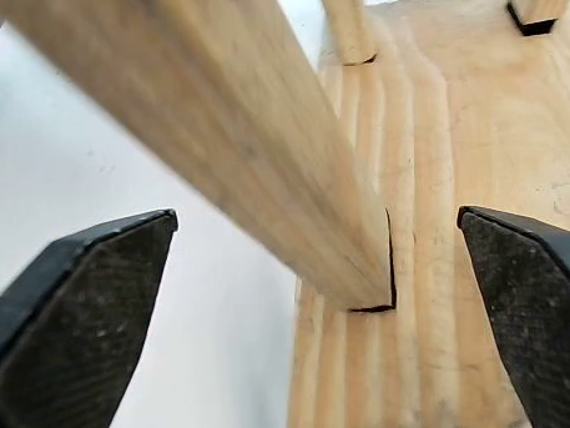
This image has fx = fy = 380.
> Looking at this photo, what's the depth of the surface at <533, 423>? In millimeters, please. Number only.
65
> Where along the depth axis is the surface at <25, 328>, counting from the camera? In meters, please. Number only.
0.055
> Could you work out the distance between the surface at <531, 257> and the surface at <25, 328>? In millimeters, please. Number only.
82
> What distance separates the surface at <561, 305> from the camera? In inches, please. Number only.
2.3
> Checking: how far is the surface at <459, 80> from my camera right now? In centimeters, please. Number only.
18.1
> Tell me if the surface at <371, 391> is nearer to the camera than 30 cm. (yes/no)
Yes.
